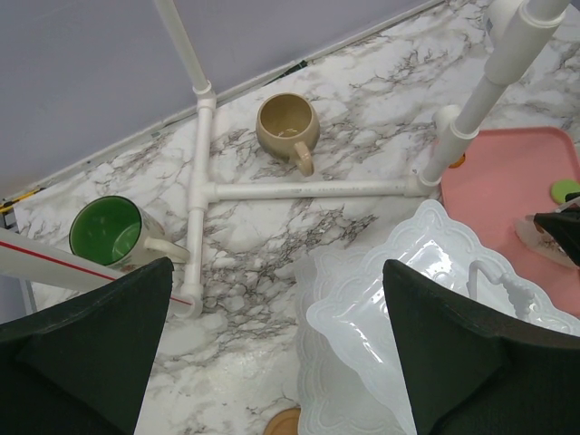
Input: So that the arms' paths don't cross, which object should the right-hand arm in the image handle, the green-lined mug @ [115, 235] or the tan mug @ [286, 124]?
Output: The tan mug.
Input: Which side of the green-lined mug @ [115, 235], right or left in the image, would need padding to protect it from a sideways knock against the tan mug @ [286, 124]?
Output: Right.
